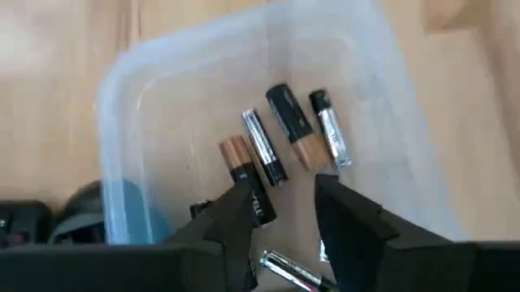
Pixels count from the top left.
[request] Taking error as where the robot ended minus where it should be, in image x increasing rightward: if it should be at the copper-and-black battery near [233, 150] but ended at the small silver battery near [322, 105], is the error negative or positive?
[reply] positive
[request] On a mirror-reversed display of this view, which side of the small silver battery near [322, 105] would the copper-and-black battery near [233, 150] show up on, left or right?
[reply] right
